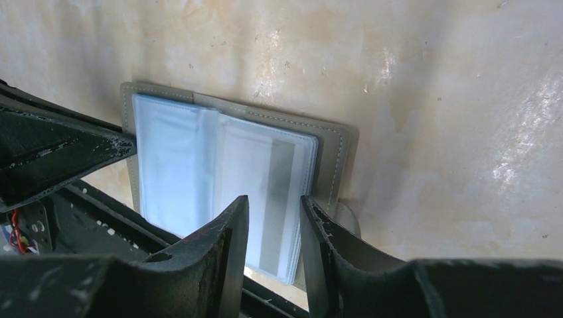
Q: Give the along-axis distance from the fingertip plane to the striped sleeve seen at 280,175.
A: It's 1.5 cm.
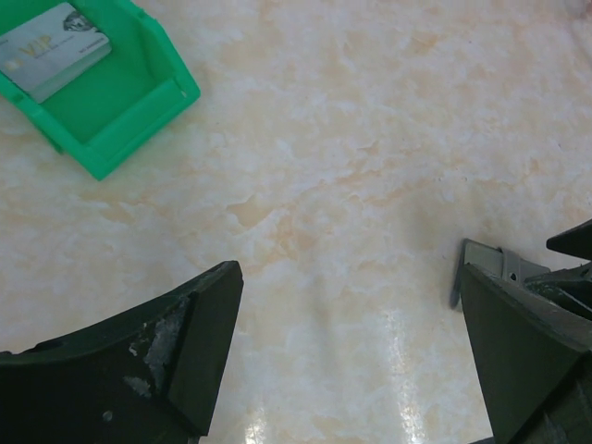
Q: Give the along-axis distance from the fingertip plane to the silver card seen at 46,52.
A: It's 25.5 cm.
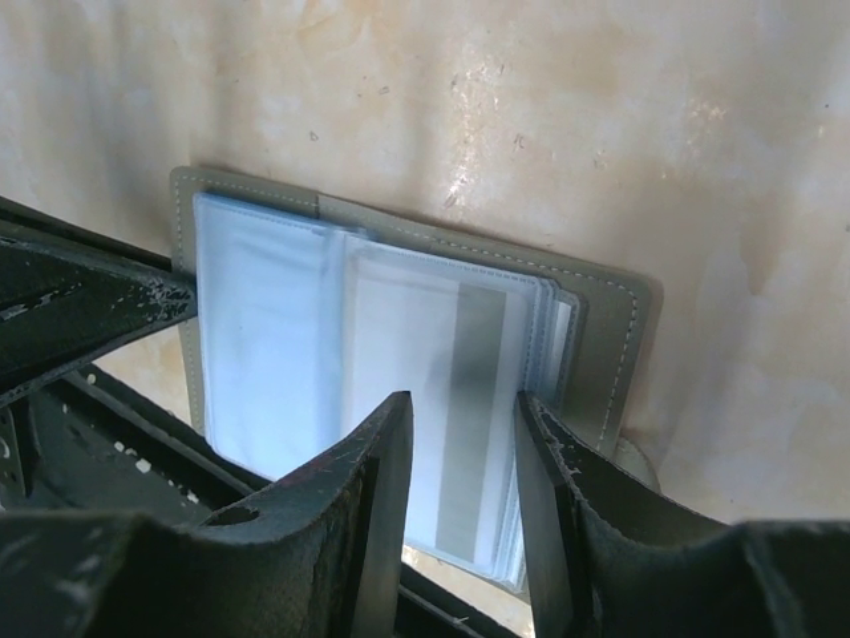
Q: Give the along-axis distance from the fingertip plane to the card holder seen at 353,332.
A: It's 2.8 cm.
